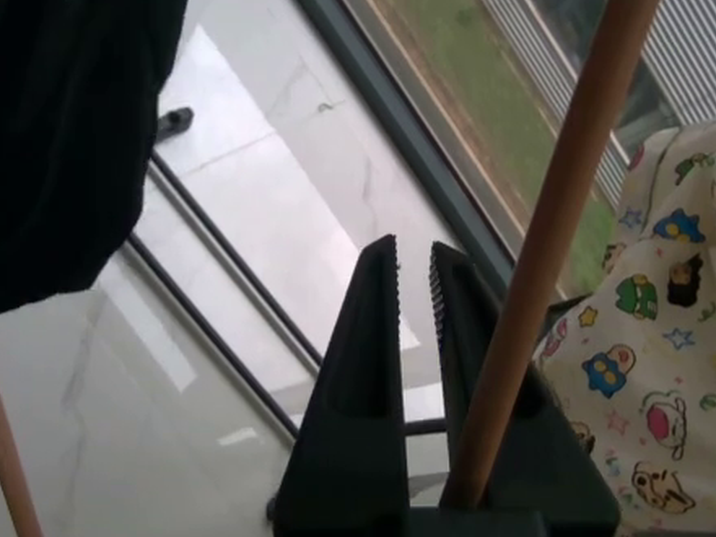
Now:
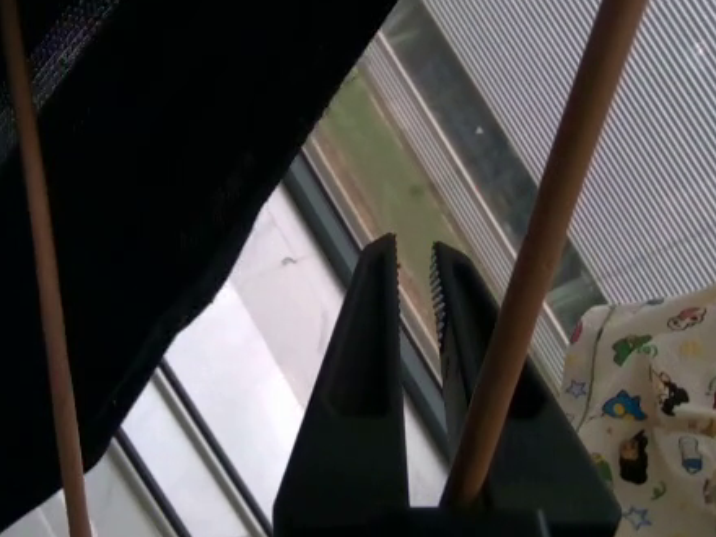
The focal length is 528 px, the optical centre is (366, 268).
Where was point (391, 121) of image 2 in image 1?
out of view
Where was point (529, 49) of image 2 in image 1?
out of view
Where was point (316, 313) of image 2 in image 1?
[363, 161]
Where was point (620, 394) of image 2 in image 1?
[675, 213]
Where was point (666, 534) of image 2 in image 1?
[711, 352]
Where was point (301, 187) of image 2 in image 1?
[338, 26]
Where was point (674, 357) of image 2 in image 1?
out of view
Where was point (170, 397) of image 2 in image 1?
[223, 250]
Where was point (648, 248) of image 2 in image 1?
out of view
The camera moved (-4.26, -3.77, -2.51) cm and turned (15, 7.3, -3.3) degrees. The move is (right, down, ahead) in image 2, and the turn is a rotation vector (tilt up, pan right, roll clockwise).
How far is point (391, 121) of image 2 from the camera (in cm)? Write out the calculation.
Match in image 1: out of view, so can't triangulate
Estimated depth ≈ 134.2 cm
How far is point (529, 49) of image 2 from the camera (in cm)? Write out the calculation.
Match in image 1: out of view, so can't triangulate
Estimated depth ≈ 114.7 cm
